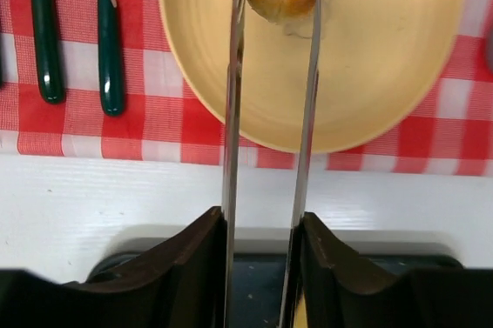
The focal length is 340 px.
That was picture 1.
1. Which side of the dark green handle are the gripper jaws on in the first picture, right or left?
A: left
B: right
B: right
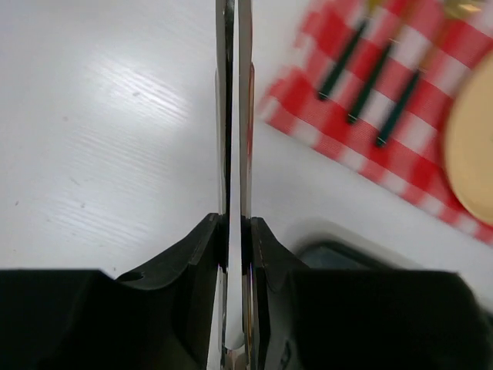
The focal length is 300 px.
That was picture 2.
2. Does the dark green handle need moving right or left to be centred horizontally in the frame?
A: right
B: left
B: left
